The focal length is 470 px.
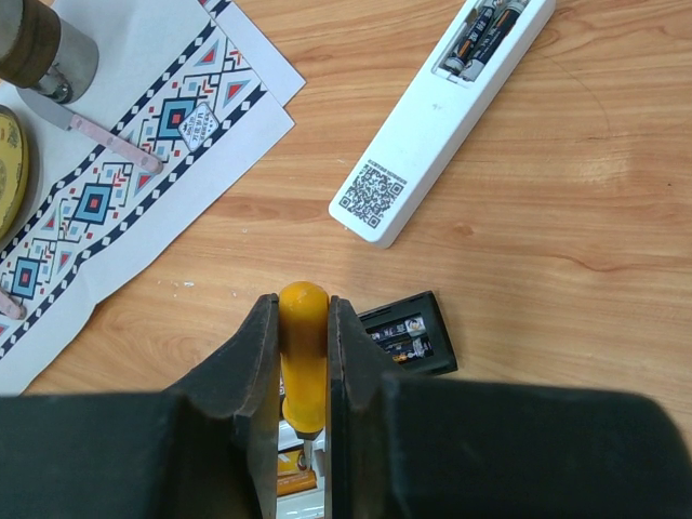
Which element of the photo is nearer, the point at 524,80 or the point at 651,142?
the point at 651,142

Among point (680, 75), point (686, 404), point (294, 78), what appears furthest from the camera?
point (294, 78)

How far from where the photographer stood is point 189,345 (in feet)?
0.953

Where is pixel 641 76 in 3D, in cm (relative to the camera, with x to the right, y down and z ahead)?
(13.2, -8.3, 22.0)

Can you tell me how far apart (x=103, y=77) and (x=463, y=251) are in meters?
0.329

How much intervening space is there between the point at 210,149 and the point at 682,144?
25.7cm

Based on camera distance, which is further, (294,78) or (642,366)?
(294,78)

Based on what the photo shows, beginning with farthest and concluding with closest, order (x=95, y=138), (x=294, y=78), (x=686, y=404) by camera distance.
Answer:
(x=95, y=138) > (x=294, y=78) > (x=686, y=404)

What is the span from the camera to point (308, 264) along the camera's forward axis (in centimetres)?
26.8

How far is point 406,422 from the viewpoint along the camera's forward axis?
0.114 ft

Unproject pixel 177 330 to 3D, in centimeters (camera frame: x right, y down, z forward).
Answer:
(-11.1, 4.7, 29.6)

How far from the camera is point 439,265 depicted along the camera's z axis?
24.0cm

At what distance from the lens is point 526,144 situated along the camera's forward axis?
23.4 cm

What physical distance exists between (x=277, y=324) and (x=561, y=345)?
147 millimetres

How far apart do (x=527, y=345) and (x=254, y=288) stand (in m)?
0.152

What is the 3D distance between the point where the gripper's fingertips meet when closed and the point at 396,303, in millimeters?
99

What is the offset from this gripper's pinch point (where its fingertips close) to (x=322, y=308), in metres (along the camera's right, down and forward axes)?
(0.014, -0.003, -0.013)

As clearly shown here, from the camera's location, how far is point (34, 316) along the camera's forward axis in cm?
35.1

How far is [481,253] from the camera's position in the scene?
0.233 m

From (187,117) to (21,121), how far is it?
0.653ft

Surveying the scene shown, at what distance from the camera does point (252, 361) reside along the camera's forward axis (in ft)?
0.306

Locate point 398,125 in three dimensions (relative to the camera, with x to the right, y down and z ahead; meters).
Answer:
(0.026, -0.068, 0.238)

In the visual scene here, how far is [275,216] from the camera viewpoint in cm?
28.2

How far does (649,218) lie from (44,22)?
0.412m

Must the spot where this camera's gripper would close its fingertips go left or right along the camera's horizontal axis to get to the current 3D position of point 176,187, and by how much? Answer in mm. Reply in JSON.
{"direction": "left", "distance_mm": 98}

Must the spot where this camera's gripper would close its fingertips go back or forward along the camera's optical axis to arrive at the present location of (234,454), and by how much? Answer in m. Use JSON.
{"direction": "back", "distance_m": 0.095}

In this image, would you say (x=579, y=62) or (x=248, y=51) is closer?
(x=579, y=62)
